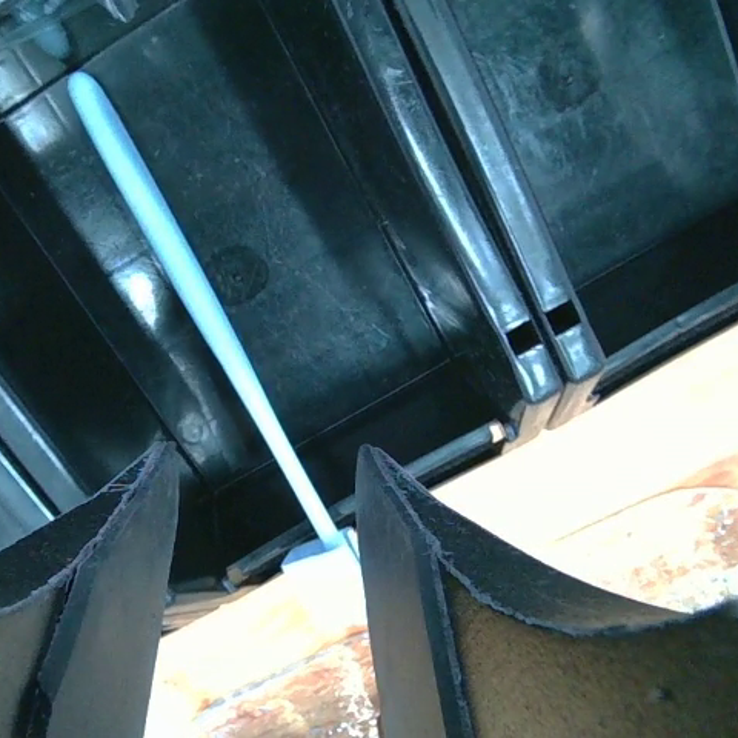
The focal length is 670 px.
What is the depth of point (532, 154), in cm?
21.1
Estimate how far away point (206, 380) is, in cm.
23.0
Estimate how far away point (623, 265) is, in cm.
22.3
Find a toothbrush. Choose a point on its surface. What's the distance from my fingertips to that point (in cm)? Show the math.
Where the fingertips would meet: pixel (265, 453), depth ≈ 14.9 cm
Toothbrush: pixel (99, 116), depth ≈ 18.7 cm
Forward = object depth - fingertip depth = 18.7 - 14.9 = 3.8 cm
Right of the fingertips ≈ -4.7 cm
Down from the fingertips ≈ -9.0 cm
Distance = √(forward² + right² + down²) = √(3.8² + (-4.7)² + (-9.0)²) = 10.8 cm
